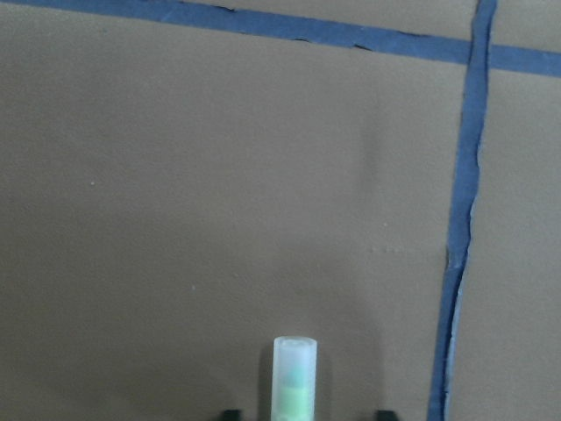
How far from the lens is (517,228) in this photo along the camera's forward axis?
0.524 ft

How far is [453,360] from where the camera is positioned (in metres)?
0.156

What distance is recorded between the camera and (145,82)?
0.162m

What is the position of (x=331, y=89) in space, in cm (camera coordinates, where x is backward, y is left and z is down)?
(-16.2, -2.0, -4.9)

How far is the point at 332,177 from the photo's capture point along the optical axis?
6.31 inches

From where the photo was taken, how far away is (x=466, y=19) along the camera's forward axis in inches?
6.48

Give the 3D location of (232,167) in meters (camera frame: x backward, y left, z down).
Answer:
(-0.160, 0.019, -0.018)

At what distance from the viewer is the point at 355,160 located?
16.1cm

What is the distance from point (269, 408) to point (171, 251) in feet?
0.232

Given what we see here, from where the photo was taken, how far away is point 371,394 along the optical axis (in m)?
0.155

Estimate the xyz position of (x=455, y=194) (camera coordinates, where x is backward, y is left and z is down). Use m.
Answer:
(-0.160, -0.069, -0.007)

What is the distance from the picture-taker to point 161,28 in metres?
0.163

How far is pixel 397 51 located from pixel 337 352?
0.397 feet

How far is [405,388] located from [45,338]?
0.456 feet

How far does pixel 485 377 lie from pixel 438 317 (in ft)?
0.094

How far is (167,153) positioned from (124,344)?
0.075 m

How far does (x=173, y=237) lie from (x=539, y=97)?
0.156 m

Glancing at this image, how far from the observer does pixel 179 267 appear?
0.158 m
